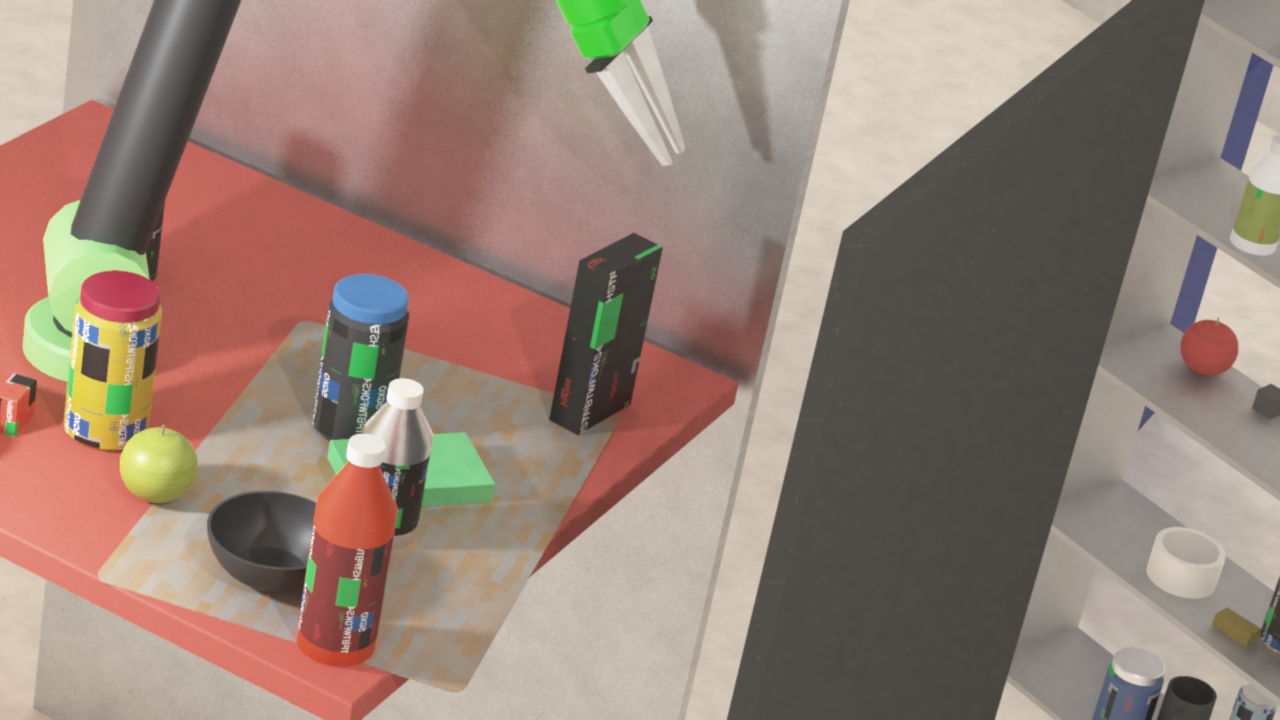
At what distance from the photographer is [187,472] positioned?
9.153 ft

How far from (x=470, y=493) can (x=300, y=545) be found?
18.9 centimetres

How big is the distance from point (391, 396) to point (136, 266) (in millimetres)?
312

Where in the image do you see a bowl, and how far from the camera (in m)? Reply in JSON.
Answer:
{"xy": [263, 538], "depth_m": 2.778}

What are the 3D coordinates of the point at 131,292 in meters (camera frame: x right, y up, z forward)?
(-0.452, 0.060, 2.819)

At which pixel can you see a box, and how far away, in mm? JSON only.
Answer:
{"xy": [605, 332], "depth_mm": 2986}

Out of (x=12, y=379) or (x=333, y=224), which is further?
(x=333, y=224)

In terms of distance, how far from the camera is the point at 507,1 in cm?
315.8

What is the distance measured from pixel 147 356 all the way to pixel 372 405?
0.217m

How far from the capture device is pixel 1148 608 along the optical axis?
4529 mm

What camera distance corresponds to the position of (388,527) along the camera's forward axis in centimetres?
260.1

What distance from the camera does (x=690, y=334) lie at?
320.4cm

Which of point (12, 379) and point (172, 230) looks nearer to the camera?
point (12, 379)

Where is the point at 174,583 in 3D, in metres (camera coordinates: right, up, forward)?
(-0.398, -0.191, 2.715)

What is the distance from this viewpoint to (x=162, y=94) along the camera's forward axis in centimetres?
283.8

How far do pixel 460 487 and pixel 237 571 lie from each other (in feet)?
0.887

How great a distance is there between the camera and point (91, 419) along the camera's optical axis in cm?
284.7

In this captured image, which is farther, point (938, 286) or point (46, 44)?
point (46, 44)

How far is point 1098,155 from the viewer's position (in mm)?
2669
